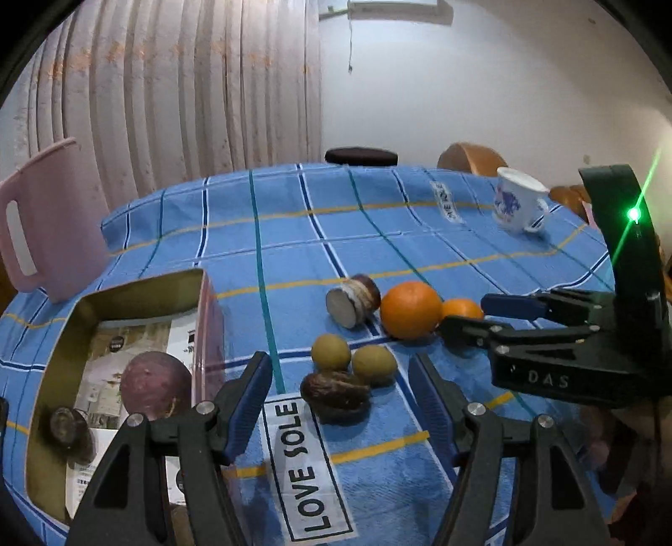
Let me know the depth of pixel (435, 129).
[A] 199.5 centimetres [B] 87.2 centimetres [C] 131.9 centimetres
A

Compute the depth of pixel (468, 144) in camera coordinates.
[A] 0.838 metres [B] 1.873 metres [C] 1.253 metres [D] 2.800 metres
C

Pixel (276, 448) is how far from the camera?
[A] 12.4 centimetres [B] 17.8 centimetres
A

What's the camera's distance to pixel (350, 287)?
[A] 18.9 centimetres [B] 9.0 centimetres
A

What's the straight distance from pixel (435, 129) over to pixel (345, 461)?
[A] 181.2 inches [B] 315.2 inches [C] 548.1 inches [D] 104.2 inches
D

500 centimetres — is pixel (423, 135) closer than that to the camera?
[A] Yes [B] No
A

